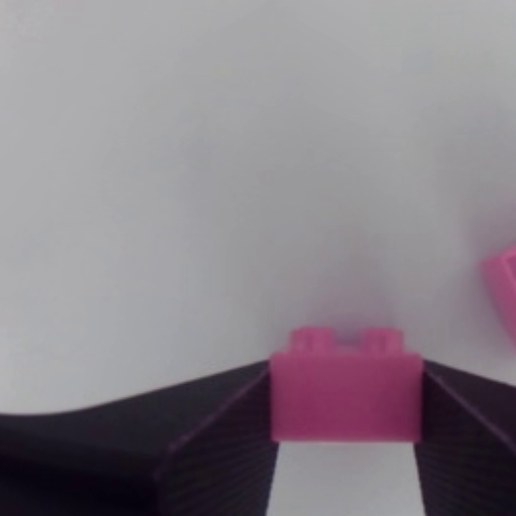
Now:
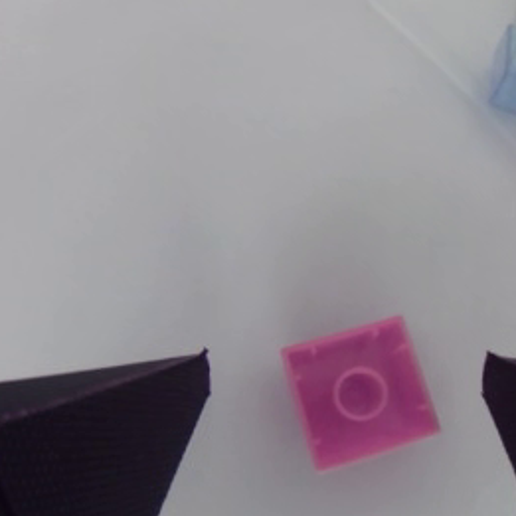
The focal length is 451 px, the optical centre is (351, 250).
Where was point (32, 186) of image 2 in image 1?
[123, 158]
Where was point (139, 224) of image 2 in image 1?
[275, 163]
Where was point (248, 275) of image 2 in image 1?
[416, 189]
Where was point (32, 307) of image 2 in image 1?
[174, 290]
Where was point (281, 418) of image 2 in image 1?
[486, 326]
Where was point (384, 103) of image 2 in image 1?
out of view
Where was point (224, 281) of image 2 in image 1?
[393, 201]
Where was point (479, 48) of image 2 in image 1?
out of view
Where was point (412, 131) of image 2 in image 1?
out of view
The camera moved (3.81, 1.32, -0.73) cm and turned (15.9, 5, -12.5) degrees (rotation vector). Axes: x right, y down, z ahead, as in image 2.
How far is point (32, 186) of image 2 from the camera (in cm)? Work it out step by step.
Same point in image 1: (123, 158)
Lens distortion: too large to triangulate
Depth: about 13.6 cm
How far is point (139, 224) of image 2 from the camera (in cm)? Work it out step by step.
Same point in image 1: (275, 163)
Lens distortion: too large to triangulate
Depth: about 13.6 cm
